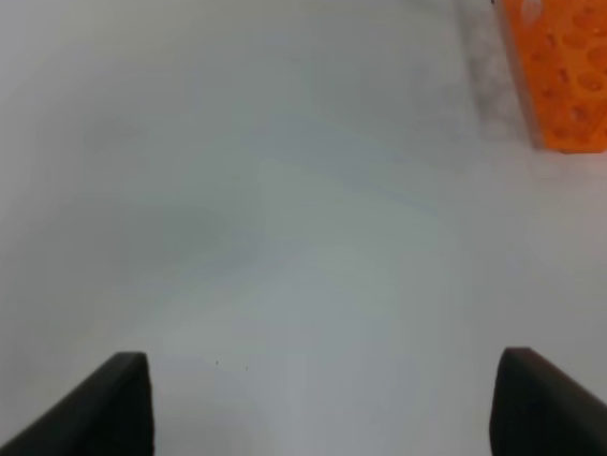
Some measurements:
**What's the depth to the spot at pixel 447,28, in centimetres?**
It's roughly 49.6 centimetres from the lens.

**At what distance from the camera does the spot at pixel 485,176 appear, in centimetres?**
Depth: 42.4 centimetres.

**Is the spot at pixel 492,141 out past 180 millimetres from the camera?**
Yes

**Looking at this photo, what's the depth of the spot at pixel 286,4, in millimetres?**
It's roughly 501 millimetres from the lens.

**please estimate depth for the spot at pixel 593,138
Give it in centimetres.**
42.8 centimetres.

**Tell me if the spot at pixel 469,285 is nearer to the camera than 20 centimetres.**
No

